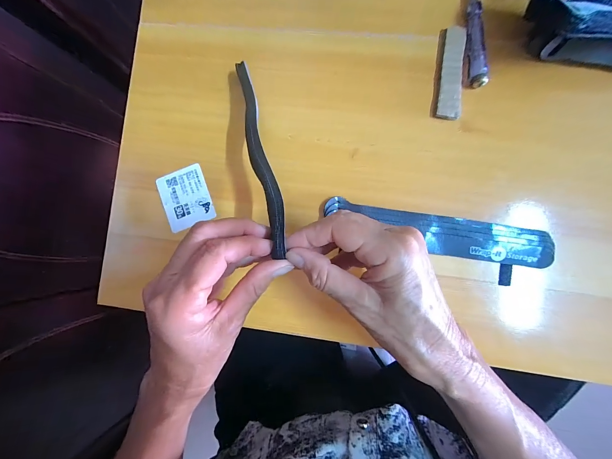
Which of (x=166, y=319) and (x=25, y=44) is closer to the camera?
(x=166, y=319)

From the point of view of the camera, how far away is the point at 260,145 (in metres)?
0.216

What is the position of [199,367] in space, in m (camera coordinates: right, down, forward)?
(-0.068, 0.088, 0.169)

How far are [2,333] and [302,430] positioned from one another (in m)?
0.376

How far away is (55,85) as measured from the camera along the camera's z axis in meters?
0.355

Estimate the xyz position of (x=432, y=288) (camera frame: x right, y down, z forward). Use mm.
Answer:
(75, 35, 157)

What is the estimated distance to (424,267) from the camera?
15.7 cm

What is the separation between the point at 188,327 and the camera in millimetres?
155

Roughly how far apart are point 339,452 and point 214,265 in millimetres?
198

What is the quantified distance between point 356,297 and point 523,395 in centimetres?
31.3

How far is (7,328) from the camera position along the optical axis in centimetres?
32.6

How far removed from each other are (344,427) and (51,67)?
55.0cm

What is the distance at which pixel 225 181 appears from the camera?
0.885 feet

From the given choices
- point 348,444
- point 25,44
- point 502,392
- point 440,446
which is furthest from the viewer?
point 25,44

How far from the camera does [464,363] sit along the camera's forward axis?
15.9cm

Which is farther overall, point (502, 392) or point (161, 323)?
point (502, 392)

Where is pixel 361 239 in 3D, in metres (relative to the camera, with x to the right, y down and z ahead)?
(0.033, 0.006, 0.159)

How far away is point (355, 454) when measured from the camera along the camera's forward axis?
0.221m

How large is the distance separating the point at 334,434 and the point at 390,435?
5.2 cm

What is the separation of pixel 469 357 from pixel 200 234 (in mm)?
185

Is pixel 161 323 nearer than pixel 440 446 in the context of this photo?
Yes

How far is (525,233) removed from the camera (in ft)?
0.767

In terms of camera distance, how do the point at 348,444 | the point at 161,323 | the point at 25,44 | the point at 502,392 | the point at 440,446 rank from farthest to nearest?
1. the point at 25,44
2. the point at 440,446
3. the point at 348,444
4. the point at 502,392
5. the point at 161,323
